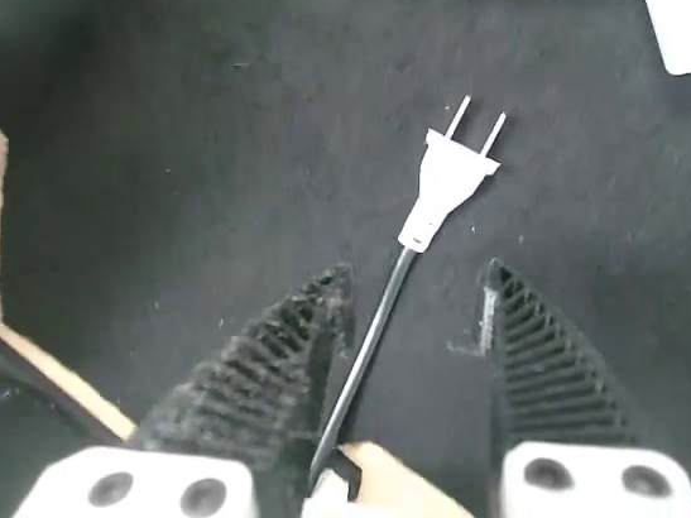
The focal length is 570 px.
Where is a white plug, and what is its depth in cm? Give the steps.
Location: (455, 171)
Endpoints: (425, 154), (471, 195)
Apparent size = sqrt((471 - 425)^2 + (195 - 154)^2) = 62 px
Physical size: about 2.1 cm
Distance from the camera = focal length * physical size / apparent size = 570 * 2.1 / 62 = 19.3 cm
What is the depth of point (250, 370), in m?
0.094
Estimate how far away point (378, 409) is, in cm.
20.0
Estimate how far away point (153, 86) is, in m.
0.184
